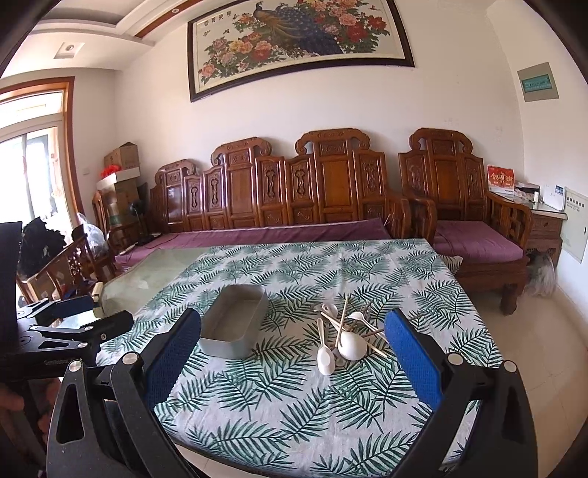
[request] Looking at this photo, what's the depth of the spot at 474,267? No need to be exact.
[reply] The spot at 474,267 sits about 81 cm away.
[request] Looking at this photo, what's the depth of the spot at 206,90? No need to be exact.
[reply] The spot at 206,90 sits about 145 cm away.
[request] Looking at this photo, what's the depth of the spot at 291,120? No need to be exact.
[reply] The spot at 291,120 sits about 145 cm away.
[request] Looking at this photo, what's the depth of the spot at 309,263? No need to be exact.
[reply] The spot at 309,263 sits about 77 cm away.
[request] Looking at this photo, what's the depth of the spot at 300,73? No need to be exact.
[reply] The spot at 300,73 sits about 129 cm away.
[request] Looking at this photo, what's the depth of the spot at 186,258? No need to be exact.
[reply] The spot at 186,258 sits about 96 cm away.
